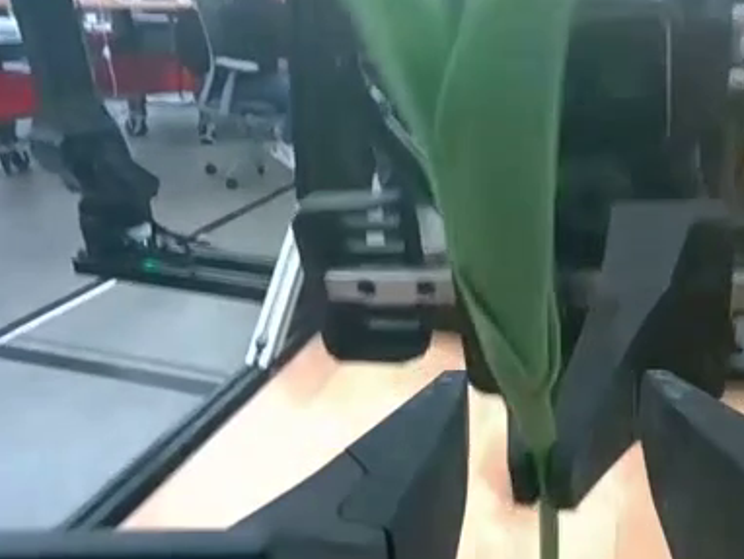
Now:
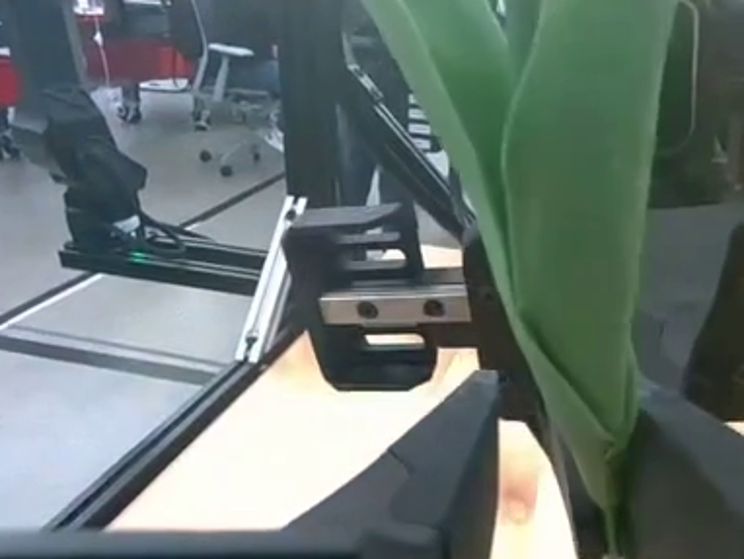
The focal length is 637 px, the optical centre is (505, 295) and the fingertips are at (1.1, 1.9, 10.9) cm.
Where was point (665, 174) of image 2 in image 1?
[640, 175]
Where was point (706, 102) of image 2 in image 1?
[684, 110]
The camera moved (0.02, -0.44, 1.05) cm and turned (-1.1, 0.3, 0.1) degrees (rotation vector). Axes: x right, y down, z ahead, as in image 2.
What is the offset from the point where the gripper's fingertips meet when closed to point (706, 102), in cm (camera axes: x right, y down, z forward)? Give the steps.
In image 1: (684, 110)
Lens distortion: small, but there's too little parallax to triangulate reliably
Estimated depth: about 15.9 cm
Right of the camera = (x - centre x) * depth / focal length = (706 - 505) * 15.9 / 637 = 5.0 cm
Down from the camera = (y - centre y) * depth / focal length = (102 - 295) * 15.9 / 637 = -4.8 cm
Offset = (right, down, depth) - fingertips = (5.0, -4.8, 15.9) - (1.1, 1.9, 10.9) = (3.9, -6.7, 5.0) cm
Between the fingers? no
